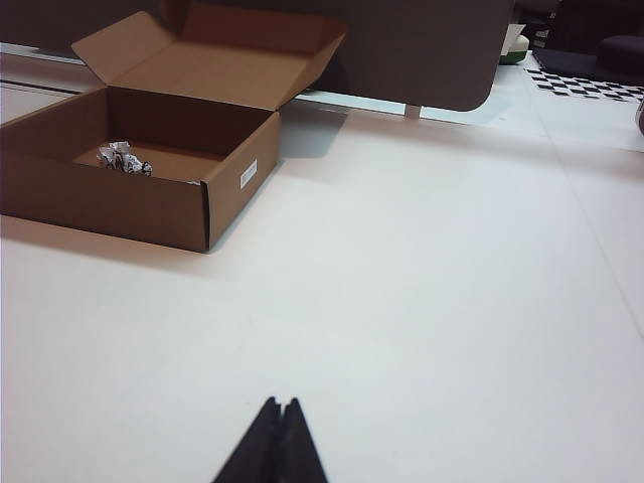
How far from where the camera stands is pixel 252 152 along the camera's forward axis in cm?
41.7

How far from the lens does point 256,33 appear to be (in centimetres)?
63.4

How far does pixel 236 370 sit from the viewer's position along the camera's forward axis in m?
0.272

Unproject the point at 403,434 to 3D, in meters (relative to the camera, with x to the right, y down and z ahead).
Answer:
(0.040, 0.104, 0.247)

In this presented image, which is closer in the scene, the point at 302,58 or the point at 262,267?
the point at 262,267

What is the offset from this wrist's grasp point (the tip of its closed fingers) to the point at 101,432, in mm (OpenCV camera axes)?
(-105, 60, 136)

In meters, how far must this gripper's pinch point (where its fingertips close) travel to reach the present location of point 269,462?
0.014

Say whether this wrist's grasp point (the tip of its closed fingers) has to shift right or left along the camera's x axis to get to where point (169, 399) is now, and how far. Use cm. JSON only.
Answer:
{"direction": "left", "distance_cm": 7.7}

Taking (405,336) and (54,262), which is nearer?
(405,336)

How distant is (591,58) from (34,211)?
1257mm

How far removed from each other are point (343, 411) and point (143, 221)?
0.704 ft

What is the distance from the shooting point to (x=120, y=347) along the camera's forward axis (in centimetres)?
27.9

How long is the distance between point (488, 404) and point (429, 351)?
4.7cm

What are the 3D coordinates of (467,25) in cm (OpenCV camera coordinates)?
(18.3, -28.1, 60.2)

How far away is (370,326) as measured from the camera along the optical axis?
31.2cm

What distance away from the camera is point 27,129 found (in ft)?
1.359

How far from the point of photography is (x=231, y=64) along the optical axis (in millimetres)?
576

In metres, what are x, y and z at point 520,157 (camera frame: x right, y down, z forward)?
(0.251, -0.107, 0.597)

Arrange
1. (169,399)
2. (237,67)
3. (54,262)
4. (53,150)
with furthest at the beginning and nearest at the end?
(237,67) > (53,150) > (54,262) > (169,399)

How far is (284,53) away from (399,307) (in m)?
0.429

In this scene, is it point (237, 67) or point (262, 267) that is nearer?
point (262, 267)

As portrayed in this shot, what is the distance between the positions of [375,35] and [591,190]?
0.343 m

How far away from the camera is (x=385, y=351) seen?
295 mm

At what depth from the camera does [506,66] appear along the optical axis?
3.446ft

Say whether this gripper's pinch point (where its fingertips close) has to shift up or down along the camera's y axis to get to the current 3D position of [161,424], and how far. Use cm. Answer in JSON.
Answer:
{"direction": "down", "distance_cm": 5.8}

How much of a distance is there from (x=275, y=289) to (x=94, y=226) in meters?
0.161

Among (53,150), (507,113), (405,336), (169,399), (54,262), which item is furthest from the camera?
(507,113)
